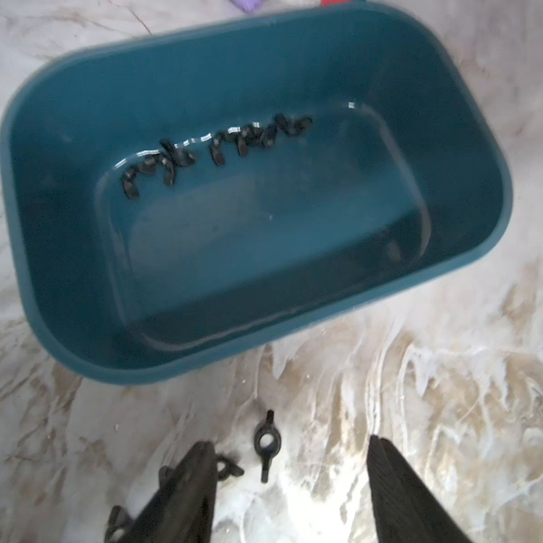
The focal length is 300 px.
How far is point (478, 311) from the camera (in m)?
0.210
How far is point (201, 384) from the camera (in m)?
0.183
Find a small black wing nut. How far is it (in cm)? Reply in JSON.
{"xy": [263, 444], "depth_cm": 17.8}
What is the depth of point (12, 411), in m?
0.171
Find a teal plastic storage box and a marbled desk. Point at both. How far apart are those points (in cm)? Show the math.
Teal plastic storage box: at (450, 141), depth ≈ 18.3 cm
Marbled desk: at (523, 376), depth ≈ 20.2 cm
Gap in the image plane ≈ 14.9 cm
Depth gap = 20.2 - 18.3 = 1.9 cm
Total distance = √(gap in the image plane² + depth gap²) = √(14.9² + 1.9²) = 15.0 cm
